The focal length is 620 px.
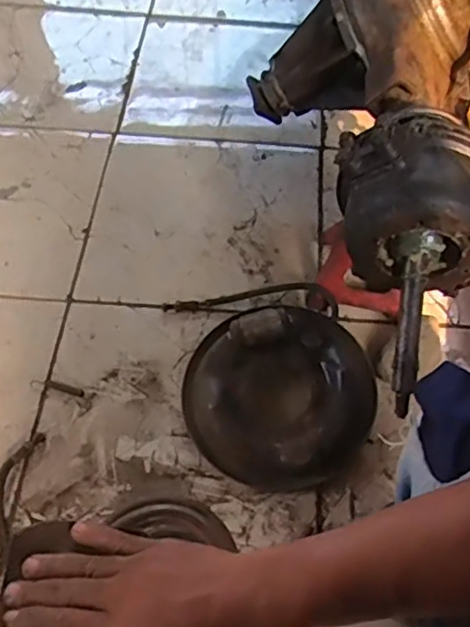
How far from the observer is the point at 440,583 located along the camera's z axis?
0.356 metres

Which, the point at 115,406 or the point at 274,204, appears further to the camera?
the point at 274,204

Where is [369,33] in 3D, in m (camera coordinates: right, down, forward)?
(0.176, -0.365, 0.822)

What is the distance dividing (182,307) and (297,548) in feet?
2.171

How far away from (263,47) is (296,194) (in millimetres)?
450

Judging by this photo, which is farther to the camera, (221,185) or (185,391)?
(221,185)

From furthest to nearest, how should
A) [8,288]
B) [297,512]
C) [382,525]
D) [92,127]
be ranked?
1. [92,127]
2. [8,288]
3. [297,512]
4. [382,525]

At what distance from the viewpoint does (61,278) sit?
1041 millimetres

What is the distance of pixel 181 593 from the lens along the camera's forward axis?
372 millimetres

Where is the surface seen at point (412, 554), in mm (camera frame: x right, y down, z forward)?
(105, 142, 357)

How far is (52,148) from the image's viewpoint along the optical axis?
1216 millimetres

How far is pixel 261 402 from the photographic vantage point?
90.3 centimetres

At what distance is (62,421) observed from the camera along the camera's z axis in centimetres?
90.3

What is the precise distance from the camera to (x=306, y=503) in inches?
32.79

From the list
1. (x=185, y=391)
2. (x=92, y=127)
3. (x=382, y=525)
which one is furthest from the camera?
(x=92, y=127)

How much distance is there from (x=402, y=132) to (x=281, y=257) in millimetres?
441

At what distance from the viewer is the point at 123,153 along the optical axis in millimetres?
1210

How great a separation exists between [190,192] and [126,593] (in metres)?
0.873

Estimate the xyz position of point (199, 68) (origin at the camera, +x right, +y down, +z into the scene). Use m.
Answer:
(-0.073, -0.520, 1.353)

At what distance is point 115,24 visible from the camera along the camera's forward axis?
1410 mm

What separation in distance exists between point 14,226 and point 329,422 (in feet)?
2.103

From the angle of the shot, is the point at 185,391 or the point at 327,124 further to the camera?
the point at 327,124

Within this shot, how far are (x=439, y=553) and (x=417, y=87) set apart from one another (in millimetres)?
602
